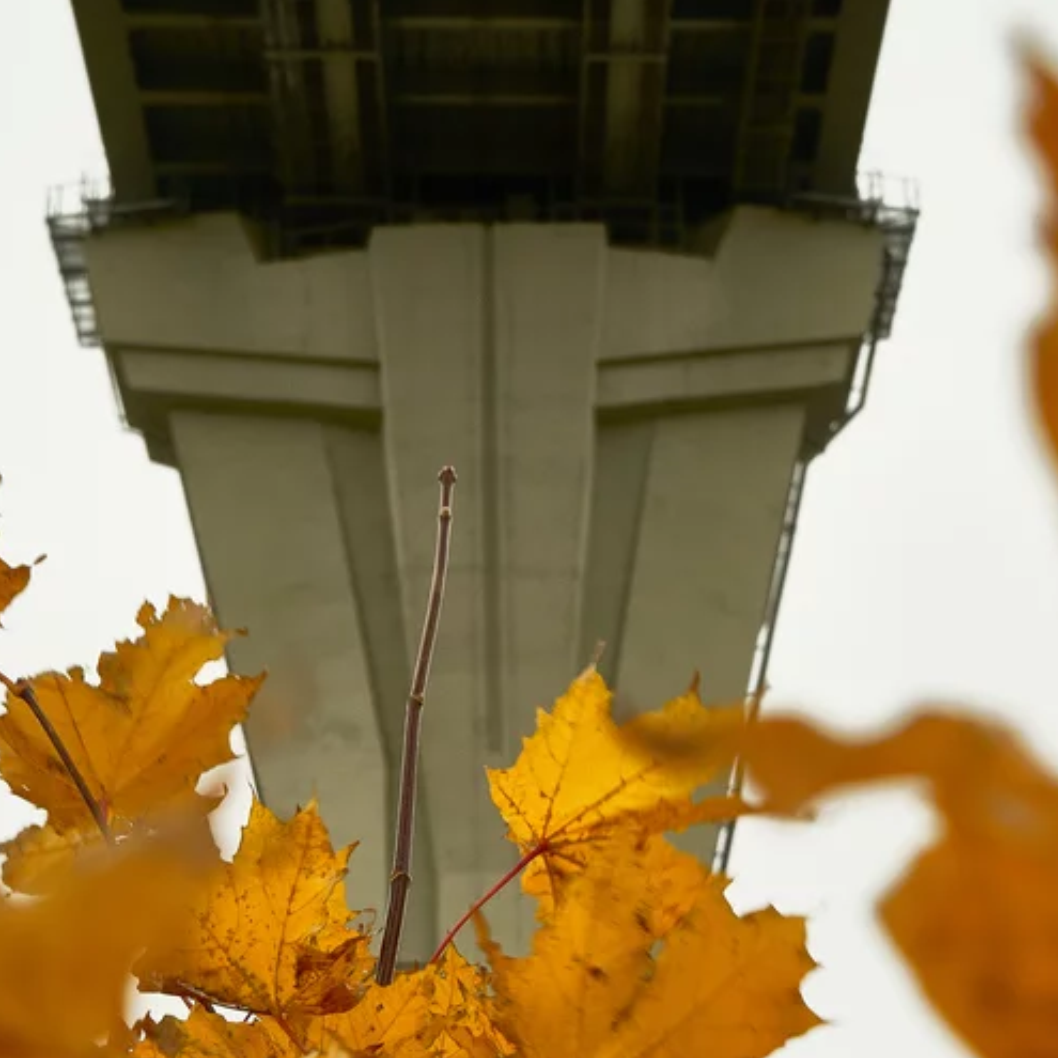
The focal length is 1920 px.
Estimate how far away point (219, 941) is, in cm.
67.0
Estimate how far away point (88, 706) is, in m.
0.729
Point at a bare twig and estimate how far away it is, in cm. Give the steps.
Location: (413, 738)
Opposite edges: (383, 982), (447, 464)
Span in the image = sqrt((447 - 383)^2 + (982 - 464)^2) = 522 px
Real span: about 19.1 cm
Distance = focal length * real span / span in the image = 1920 * 19.1 / 522 = 70.3 cm
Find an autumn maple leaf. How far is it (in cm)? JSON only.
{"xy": [667, 1033], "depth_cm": 56.2}
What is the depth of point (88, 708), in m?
0.730
